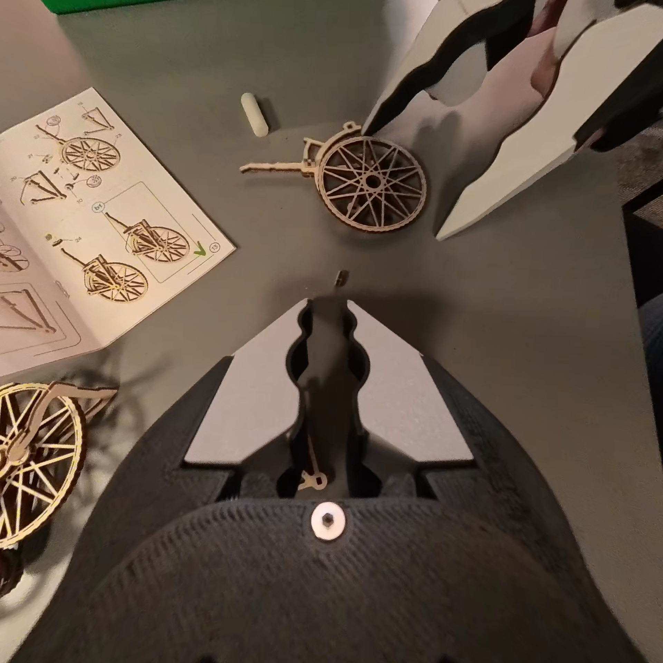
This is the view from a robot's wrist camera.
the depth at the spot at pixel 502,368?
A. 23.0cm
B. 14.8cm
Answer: B
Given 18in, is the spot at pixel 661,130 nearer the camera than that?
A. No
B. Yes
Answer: A
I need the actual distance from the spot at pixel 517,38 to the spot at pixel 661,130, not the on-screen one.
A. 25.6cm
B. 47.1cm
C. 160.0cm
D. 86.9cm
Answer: C
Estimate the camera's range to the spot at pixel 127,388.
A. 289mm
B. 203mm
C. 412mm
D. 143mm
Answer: D
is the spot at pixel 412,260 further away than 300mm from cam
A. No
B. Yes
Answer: A
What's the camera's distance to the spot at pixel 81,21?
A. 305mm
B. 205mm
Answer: B
